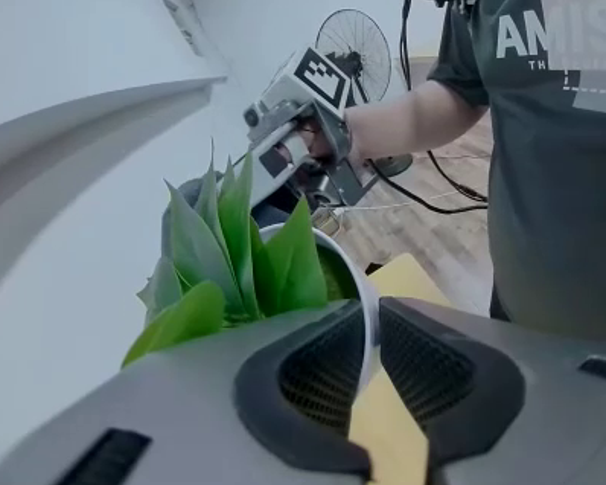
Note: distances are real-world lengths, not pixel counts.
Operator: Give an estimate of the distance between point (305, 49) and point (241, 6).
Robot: 2.84 m
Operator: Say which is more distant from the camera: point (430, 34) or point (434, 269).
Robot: point (430, 34)
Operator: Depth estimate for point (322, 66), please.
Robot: 0.18 m
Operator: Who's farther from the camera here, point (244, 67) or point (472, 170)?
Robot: point (244, 67)
